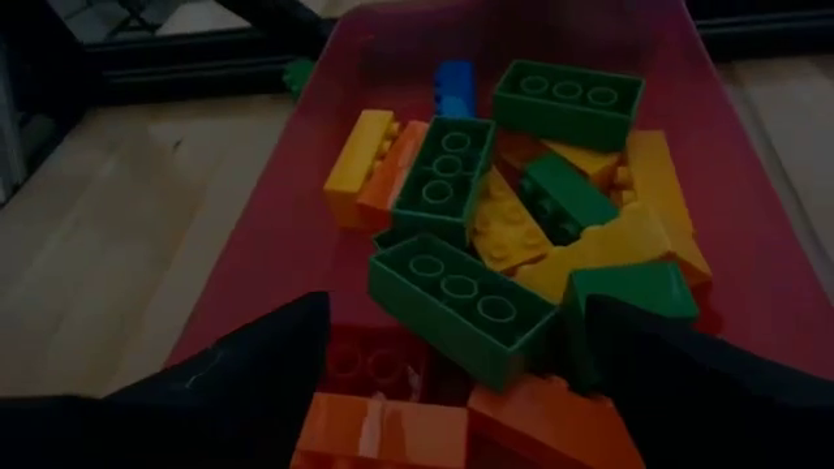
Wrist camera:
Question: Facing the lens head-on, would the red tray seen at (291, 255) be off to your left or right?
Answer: right

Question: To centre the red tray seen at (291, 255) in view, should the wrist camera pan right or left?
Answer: left

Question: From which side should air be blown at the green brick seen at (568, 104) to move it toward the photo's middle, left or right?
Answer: right

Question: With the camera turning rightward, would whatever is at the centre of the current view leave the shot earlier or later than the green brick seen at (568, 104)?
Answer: earlier

